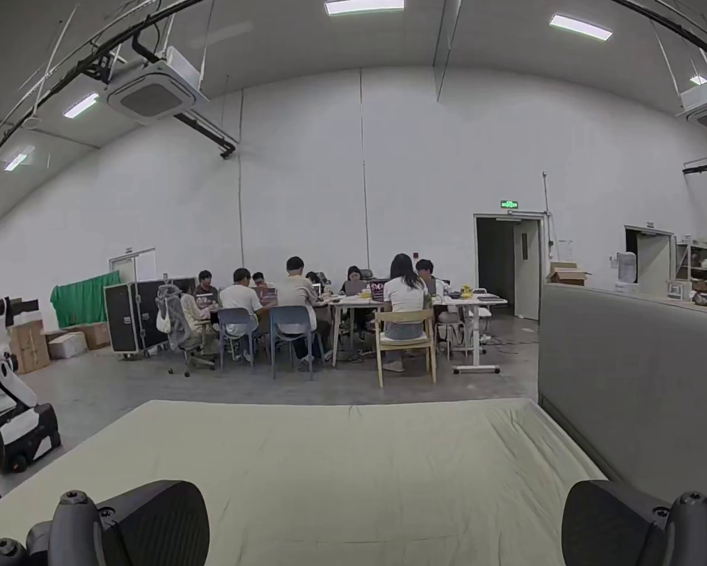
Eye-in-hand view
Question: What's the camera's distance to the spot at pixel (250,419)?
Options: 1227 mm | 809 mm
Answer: 1227 mm

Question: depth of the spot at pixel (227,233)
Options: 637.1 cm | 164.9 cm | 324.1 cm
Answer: 637.1 cm

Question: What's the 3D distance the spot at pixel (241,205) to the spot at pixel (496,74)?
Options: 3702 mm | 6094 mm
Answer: 6094 mm

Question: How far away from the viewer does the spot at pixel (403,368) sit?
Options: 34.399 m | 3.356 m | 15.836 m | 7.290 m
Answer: 3.356 m

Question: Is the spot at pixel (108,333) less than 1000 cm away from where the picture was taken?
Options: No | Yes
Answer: Yes

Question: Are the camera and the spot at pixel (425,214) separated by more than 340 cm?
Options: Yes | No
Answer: Yes

